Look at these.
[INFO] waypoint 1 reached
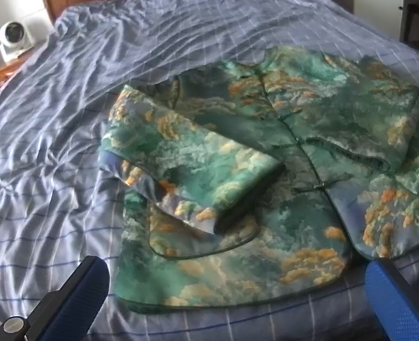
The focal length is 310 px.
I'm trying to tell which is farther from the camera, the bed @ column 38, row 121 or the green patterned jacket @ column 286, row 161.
The bed.
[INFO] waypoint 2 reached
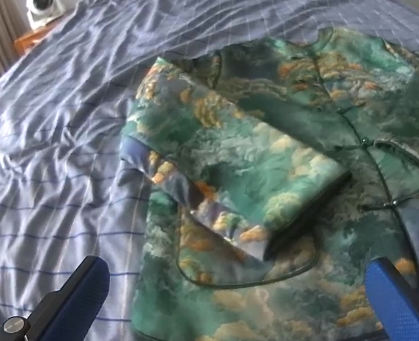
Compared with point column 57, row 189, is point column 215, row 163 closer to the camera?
Yes.
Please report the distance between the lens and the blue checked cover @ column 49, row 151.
0.492 m.
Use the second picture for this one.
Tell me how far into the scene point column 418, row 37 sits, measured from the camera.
0.607 m.
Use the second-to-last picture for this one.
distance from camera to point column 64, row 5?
1.691 m.
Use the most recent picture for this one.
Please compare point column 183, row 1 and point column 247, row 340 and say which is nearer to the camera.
Point column 247, row 340.
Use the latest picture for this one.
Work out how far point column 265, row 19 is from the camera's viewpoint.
0.786 m.
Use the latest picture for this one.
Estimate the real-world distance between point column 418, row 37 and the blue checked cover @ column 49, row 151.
0.889 m.
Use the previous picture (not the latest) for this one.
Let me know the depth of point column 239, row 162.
0.413 m.
